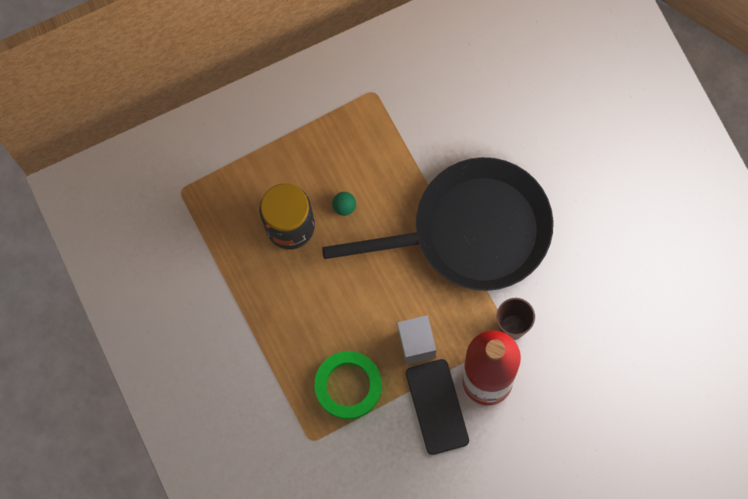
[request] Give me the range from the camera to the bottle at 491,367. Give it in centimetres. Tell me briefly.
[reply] Depth: 279 cm.
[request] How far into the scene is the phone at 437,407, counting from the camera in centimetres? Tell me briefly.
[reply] 304 cm, roughly.
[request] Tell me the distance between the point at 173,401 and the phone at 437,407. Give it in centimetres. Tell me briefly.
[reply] About 46 cm.
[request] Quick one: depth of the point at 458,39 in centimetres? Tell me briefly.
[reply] Depth: 320 cm.
